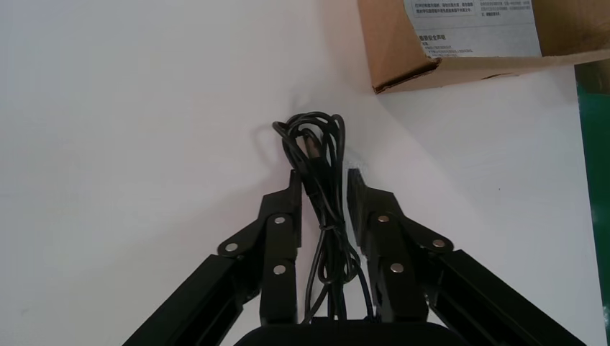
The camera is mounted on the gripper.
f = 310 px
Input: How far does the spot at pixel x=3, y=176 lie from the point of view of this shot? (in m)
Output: 0.120 m, roughly.
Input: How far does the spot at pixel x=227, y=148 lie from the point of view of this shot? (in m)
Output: 0.155 m, roughly.
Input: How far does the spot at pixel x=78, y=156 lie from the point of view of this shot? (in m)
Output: 0.129 m, roughly.
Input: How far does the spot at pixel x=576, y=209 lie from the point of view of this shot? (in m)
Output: 0.275 m, roughly.
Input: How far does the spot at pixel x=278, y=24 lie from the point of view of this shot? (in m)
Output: 0.165 m, roughly.
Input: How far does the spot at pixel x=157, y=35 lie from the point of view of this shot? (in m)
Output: 0.141 m, roughly.
